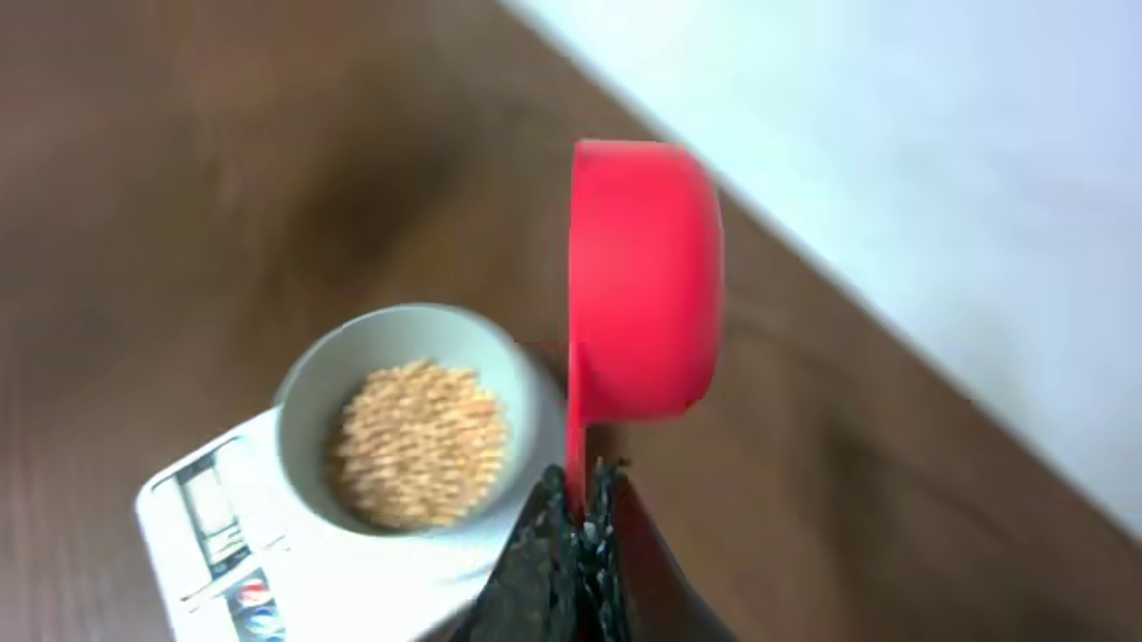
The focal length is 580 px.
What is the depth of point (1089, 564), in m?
0.339
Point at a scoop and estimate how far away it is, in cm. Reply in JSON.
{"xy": [645, 241], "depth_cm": 10.4}
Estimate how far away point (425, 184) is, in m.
0.478
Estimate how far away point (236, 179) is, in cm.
46.8
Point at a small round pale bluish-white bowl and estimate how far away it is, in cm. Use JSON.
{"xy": [422, 330], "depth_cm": 31.5}
